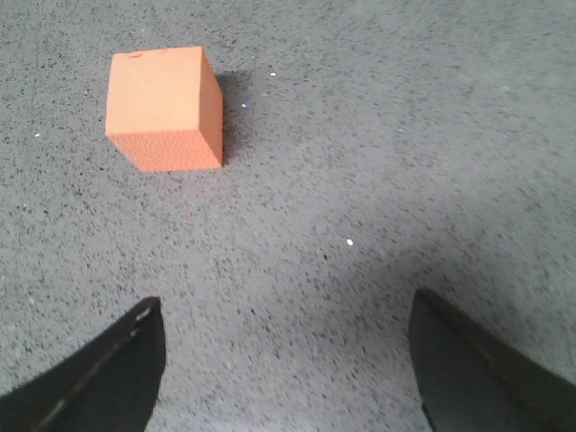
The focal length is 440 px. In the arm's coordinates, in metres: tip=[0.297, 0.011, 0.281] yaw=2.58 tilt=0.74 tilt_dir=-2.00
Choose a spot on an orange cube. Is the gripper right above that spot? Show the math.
Orange cube: at (165, 94)
Going straight down, the gripper lands at: (331, 356)
Gap right in the image ~ -0.092 m
Gap up in the image ~ 0.156 m
Image right, in the arm's axes = (cos(yaw), sin(yaw)) = (cos(2.58), sin(2.58)) = (-0.846, 0.533)
Image up, in the arm's axes = (-sin(yaw), cos(yaw)) = (-0.533, -0.846)
Move = gap right * image right + gap up * image up = -0.092 * (-0.846, 0.533) + 0.156 * (-0.533, -0.846) = (-0.005, -0.181) m
Target = tip + move = (0.297, 0.011) + (-0.005, -0.181) = (0.292, -0.170) m
Length of the move = sqrt((-0.005)**2 + (-0.181)**2) = 0.181 m
Lined up (within 0.02 m)? 0.181 >= 0.02, so no
